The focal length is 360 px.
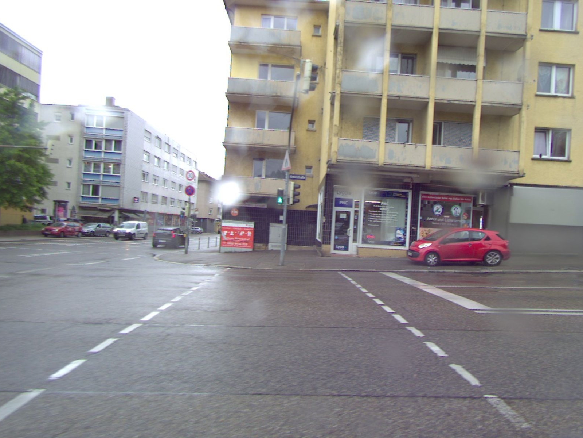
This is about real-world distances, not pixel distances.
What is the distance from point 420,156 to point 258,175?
1106cm

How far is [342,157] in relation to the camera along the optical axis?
51.2ft

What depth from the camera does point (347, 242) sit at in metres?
17.5

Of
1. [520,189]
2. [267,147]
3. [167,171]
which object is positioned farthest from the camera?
[167,171]

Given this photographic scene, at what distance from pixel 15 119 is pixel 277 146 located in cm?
2419

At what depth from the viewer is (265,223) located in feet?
75.8

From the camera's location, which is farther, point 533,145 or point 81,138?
point 81,138

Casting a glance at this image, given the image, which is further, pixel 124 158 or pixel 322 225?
pixel 124 158

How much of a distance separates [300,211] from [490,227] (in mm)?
10819

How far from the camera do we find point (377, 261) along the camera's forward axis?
49.1ft

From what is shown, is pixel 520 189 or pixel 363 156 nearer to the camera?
pixel 363 156

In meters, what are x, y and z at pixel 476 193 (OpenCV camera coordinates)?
(8.77, -1.16, 16.90)

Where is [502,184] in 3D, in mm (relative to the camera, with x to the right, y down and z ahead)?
(10195, -1609, 17201)

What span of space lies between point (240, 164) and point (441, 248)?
1362 cm

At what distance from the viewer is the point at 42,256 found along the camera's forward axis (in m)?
16.4

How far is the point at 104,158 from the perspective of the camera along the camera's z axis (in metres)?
45.7

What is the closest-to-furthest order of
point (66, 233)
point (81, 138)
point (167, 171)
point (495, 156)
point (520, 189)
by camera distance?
point (495, 156) < point (520, 189) < point (66, 233) < point (81, 138) < point (167, 171)

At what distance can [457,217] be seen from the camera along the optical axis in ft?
58.8

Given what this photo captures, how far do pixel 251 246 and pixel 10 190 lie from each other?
2120cm

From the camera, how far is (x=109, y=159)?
45.7 metres

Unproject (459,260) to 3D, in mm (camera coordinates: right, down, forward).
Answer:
(7045, 1677, 14951)

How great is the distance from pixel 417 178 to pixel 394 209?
174 cm

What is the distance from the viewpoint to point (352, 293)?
680 inches
